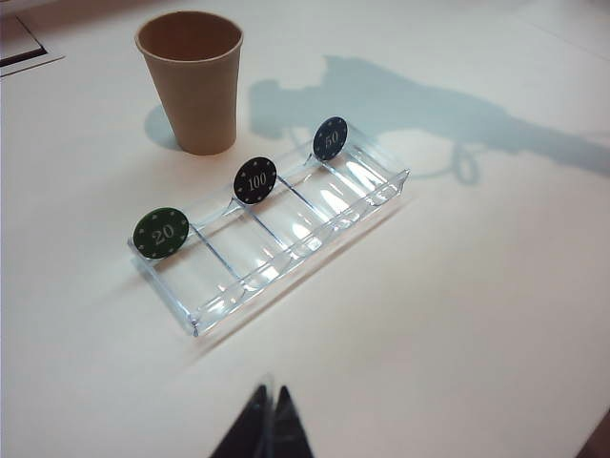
<question>How far should I advance the hand so its fingertips are level with the tan paper cup @ (193, 80)?
a) 12.8 cm
b) 100.8 cm
c) 50.6 cm
d) 25.4 cm</question>
<answer>d</answer>
<question>what sideways move puts the gripper in line with the tan paper cup @ (193, 80)?
a) 7.8 cm right
b) 7.8 cm left</question>
<answer>b</answer>
<question>In the wrist image, what vertical offset does the tan paper cup @ (193, 80) have from the end effector's pointing axis?
a) 2.3 cm down
b) 2.3 cm up</question>
<answer>b</answer>
